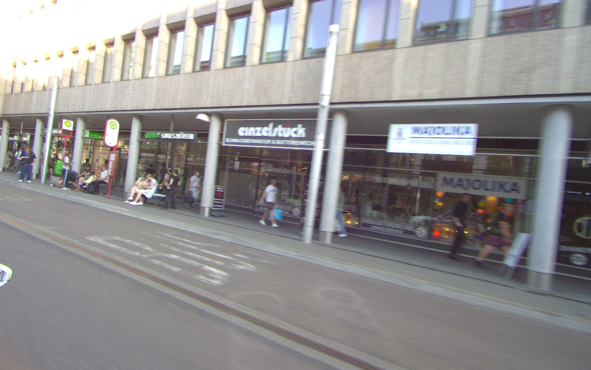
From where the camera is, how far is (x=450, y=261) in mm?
8644

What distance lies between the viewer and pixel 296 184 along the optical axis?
16.3 metres

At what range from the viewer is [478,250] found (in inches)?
387

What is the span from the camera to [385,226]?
1133 centimetres

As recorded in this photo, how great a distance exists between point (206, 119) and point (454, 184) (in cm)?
918

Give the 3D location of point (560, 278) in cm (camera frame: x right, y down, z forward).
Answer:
(695, 217, 801)

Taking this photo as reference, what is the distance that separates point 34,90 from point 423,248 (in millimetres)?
25128

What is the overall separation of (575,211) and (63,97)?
26.3 meters

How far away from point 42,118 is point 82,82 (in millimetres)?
5359

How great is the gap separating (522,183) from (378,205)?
210 inches

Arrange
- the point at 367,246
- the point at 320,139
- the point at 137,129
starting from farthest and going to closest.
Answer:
the point at 137,129
the point at 367,246
the point at 320,139

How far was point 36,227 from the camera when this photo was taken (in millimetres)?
7109

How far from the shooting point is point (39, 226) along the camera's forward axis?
23.6 feet

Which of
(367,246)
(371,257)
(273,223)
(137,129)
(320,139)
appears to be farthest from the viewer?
(137,129)

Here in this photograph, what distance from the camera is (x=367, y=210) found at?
12.0 m

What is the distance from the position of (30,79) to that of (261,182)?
58.6 ft

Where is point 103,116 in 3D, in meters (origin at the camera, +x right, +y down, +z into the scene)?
(-9.86, -3.79, 15.51)

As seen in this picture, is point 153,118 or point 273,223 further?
point 153,118

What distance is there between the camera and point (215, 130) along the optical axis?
452 inches

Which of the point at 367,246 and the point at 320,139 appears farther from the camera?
the point at 367,246

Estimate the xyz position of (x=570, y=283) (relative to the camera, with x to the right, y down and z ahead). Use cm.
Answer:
(677, 214, 752)

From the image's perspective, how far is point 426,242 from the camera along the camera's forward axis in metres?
10.6

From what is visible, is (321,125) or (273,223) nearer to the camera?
(321,125)
